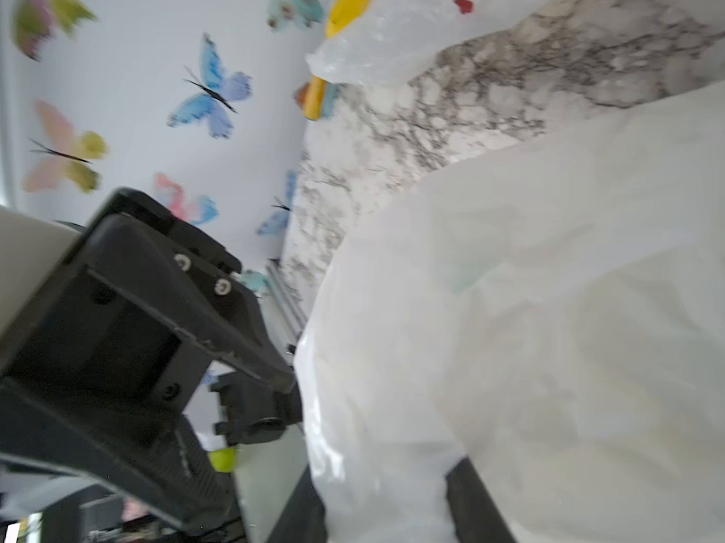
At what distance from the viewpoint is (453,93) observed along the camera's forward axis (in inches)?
13.15

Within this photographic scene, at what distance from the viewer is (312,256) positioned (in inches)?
23.13

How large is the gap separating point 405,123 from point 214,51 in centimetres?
35.0

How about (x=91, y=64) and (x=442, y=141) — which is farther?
(x=91, y=64)

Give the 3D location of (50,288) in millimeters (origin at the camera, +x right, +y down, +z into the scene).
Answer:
(-105, 5, 125)

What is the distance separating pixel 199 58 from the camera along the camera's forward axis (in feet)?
1.764

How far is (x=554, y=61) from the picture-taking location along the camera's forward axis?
0.252m

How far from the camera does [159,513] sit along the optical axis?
11.8 cm

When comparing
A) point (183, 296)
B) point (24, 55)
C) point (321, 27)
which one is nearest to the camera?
point (183, 296)

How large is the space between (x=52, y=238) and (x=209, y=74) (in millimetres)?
515

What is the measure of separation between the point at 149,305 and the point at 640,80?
284 millimetres

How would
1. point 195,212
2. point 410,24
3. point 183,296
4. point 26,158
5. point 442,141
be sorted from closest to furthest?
point 183,296
point 410,24
point 442,141
point 26,158
point 195,212

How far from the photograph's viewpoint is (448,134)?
341 millimetres

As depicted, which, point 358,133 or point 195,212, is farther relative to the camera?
point 195,212

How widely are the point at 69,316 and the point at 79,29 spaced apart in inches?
21.47

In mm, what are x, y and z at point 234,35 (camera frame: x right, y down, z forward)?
(-197, -342, 543)

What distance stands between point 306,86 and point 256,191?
0.658 feet

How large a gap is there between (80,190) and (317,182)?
1.162 feet

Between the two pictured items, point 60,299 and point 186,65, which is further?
point 186,65

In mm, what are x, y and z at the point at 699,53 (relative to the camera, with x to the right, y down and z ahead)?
(190, -115, 184)

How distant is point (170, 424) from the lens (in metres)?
0.143

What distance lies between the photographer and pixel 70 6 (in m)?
0.453

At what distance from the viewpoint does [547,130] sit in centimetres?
25.6
